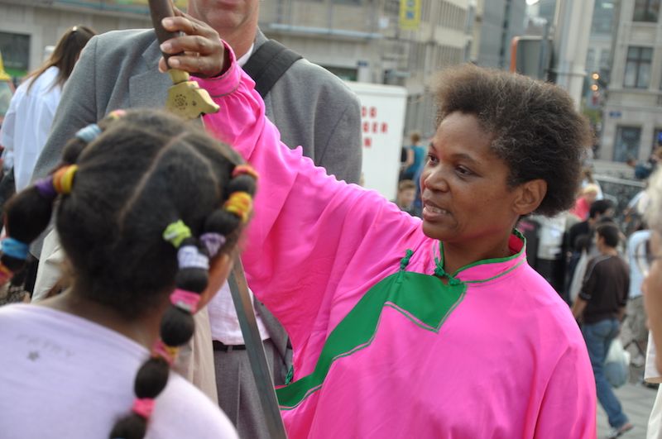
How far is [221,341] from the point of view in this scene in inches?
97.2

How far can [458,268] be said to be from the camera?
2262 mm

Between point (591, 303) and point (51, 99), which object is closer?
point (51, 99)

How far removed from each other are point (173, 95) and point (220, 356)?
0.89 meters

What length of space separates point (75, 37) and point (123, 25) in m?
22.9

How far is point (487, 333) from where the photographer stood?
6.93ft

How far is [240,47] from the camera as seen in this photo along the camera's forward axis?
264 cm

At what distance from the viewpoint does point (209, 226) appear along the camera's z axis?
1.33 metres

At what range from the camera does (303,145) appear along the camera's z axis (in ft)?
8.94

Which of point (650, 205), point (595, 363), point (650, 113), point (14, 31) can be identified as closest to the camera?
point (650, 205)

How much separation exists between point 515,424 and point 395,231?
1.88 ft

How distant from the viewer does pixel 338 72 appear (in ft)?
101

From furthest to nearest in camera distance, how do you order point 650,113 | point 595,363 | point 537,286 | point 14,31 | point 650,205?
1. point 650,113
2. point 14,31
3. point 595,363
4. point 537,286
5. point 650,205

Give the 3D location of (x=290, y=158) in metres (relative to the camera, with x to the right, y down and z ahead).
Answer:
(-0.10, -0.16, 2.41)

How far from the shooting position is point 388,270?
7.53 feet

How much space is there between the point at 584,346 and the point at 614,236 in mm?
5473

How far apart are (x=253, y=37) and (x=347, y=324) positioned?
914mm

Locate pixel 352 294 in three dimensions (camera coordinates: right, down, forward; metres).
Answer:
(0.05, 0.18, 2.29)

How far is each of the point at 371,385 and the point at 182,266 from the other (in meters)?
0.95

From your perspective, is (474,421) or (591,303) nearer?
(474,421)

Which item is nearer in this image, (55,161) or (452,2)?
(55,161)

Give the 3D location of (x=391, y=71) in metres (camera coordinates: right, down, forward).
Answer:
(2.06, -5.01, 31.92)

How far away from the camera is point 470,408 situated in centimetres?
204
